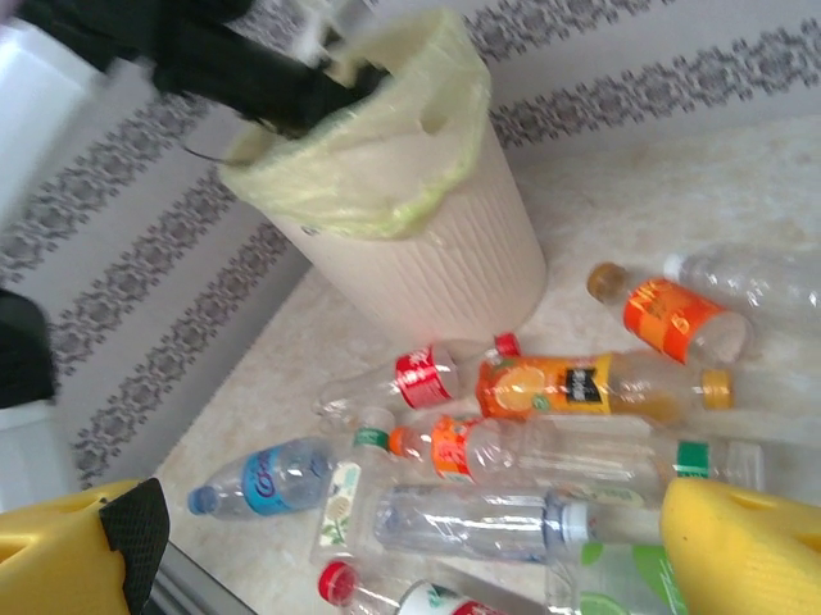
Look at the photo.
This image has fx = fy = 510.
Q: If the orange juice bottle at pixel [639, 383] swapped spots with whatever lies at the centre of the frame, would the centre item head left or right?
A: right
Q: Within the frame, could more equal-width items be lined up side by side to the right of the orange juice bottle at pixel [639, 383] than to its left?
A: no
